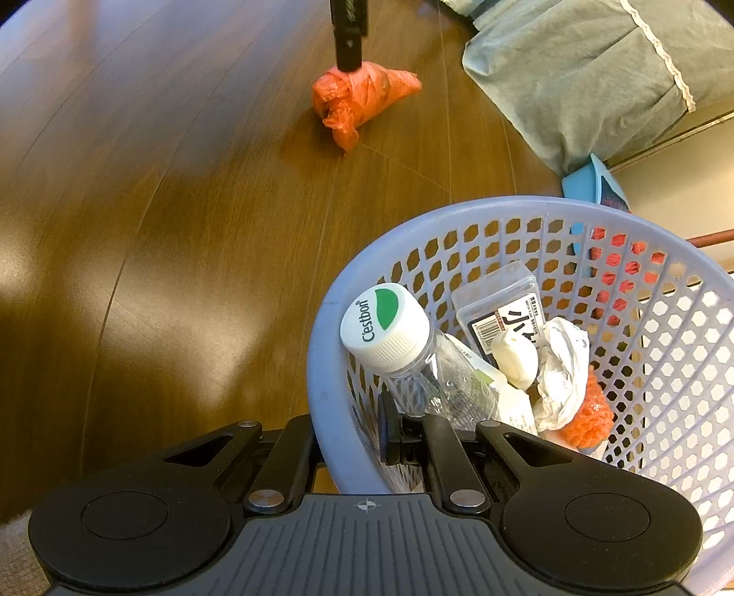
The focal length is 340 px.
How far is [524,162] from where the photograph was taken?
50.8cm

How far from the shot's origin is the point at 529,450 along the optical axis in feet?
0.257

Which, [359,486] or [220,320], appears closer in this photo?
[359,486]

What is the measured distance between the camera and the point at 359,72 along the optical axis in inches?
9.86

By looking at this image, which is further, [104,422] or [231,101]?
[231,101]

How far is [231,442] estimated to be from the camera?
0.077 m

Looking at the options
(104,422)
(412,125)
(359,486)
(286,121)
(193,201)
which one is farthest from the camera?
(412,125)

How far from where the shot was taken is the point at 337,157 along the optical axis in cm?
30.0

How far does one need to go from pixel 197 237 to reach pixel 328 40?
33.9cm

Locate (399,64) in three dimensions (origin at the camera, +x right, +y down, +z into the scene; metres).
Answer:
(0.061, -0.393, 0.388)

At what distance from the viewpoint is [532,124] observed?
523 millimetres

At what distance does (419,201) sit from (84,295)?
0.320 m

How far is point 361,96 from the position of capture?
0.261 m

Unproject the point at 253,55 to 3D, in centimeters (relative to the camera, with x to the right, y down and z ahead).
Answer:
(-11.6, -30.5, 27.3)

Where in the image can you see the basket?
(330, 321)

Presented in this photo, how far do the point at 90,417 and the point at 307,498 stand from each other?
20.0cm

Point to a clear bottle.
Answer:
(413,361)

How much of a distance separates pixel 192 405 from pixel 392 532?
19.6 centimetres

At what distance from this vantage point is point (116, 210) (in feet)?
0.641
